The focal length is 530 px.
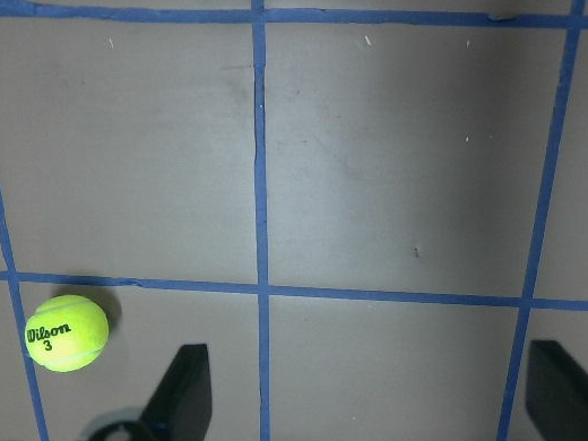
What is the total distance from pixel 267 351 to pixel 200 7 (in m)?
0.309

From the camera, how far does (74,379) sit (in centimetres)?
54.9

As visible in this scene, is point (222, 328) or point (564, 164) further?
point (222, 328)

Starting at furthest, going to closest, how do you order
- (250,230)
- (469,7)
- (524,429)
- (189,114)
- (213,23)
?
(524,429) > (250,230) > (189,114) > (213,23) > (469,7)

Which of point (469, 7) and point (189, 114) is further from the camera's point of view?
point (189, 114)

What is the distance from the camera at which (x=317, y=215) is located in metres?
0.457

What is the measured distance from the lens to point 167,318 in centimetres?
51.1

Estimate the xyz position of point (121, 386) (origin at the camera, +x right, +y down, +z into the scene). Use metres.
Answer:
(-0.173, 0.167, 0.546)

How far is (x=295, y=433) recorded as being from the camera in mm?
542

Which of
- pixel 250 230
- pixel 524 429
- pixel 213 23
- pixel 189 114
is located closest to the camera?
pixel 213 23

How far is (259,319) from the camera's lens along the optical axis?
0.500m

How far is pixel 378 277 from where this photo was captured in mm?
470

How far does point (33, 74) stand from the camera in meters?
0.444

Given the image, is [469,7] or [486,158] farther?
[486,158]

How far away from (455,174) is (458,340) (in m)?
0.160

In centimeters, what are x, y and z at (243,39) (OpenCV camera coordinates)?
(-3.9, -14.1, 41.4)

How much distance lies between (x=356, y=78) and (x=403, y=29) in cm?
5.0

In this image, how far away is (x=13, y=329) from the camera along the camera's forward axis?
0.537 meters

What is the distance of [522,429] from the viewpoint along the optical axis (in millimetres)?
508

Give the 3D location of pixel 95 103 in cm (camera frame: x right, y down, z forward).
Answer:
(-16.2, -9.6, 44.6)

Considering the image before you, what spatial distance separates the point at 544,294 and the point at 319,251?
0.204 m

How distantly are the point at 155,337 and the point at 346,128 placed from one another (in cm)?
27.3

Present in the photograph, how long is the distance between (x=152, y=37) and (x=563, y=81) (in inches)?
12.67
